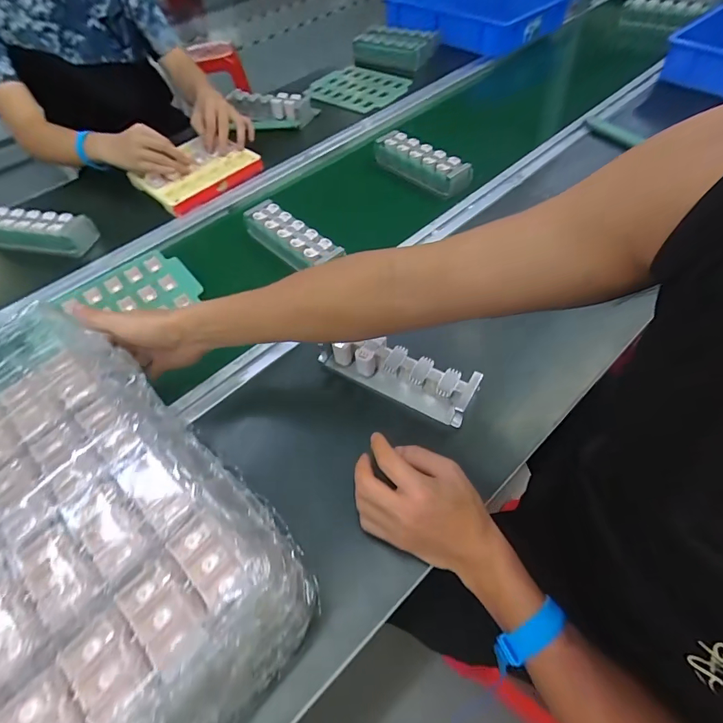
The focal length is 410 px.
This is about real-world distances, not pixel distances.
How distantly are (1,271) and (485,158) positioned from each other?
1258mm

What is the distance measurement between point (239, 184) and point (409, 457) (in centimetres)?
63.8

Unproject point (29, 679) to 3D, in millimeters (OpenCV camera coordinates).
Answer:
(-209, 200, 260)

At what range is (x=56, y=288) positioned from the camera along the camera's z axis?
63.3 cm

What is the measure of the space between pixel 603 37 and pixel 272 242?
4.091 feet

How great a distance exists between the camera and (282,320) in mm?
420

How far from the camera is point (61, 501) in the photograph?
1.063ft

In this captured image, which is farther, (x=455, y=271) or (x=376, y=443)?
(x=376, y=443)

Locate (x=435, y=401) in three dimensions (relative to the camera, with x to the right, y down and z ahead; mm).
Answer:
(85, 45, 474)

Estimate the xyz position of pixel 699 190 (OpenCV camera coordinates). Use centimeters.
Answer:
(17.1, -8.7, 20.9)

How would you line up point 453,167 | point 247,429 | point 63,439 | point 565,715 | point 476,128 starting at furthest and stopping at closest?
1. point 476,128
2. point 453,167
3. point 247,429
4. point 63,439
5. point 565,715

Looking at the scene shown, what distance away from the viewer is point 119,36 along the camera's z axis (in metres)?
0.947

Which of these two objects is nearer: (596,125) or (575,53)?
(596,125)

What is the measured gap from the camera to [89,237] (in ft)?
2.294

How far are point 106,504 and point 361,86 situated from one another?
103.3 cm

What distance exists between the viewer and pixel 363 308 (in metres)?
0.383

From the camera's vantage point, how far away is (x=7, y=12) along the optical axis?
822 millimetres

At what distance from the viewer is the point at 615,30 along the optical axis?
46.72 inches

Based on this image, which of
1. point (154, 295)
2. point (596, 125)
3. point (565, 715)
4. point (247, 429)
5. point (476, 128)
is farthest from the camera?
point (476, 128)

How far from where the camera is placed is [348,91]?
97.5cm

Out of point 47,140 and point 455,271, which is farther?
point 47,140

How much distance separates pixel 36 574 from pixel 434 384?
0.374 meters

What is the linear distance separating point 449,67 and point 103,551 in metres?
1.154
